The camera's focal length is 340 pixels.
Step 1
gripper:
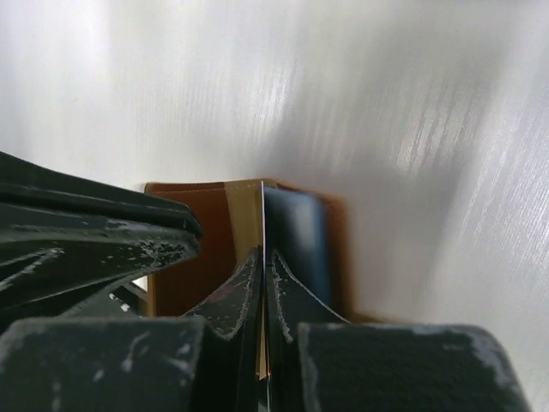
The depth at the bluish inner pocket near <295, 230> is 165 mm.
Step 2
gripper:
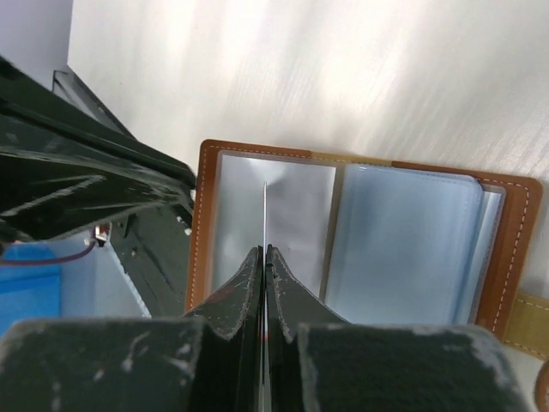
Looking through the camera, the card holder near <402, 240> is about 141 mm away.
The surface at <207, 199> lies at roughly 178 mm from the camera.
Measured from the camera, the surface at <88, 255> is 478 mm away.
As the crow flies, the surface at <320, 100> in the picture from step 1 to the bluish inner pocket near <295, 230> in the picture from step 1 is 62 mm.
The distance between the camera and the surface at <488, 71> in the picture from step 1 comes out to 114 mm.
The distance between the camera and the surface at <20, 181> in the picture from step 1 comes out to 81 mm.
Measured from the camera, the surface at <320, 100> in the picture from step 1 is 149 mm away.
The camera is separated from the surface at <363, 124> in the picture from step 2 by 167 mm.
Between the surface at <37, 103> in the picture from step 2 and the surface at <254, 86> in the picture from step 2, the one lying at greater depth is the surface at <254, 86> in the picture from step 2.
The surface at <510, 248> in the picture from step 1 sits 120 mm from the camera.
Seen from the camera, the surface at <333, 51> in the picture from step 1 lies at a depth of 141 mm.
